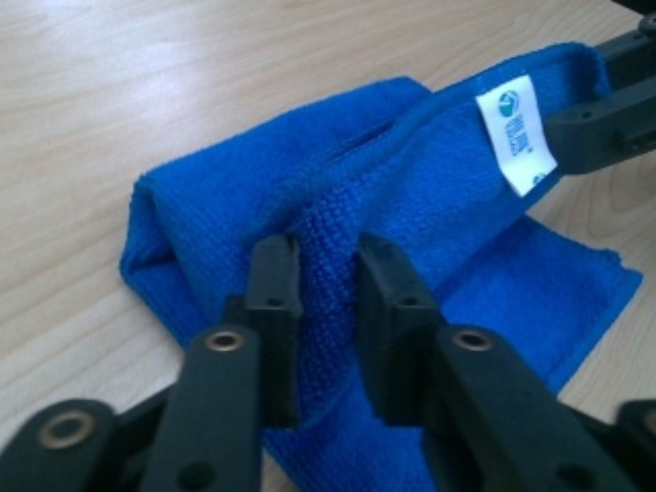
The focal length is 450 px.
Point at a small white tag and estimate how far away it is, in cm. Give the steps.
Position in the image: (507, 105)
Endpoints: (502, 85), (536, 184)
Apparent size = √((536 − 502)² + (184 − 85)²) = 105 px
Physical size ≈ 3.4 cm
Distance = focal length × physical size ÷ apparent size = 450 × 3.4 ÷ 105 = 14.6 cm
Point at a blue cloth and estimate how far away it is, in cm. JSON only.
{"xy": [372, 160], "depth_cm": 10.0}
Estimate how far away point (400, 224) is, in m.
0.104
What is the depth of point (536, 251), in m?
0.180
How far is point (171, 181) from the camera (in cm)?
13.8
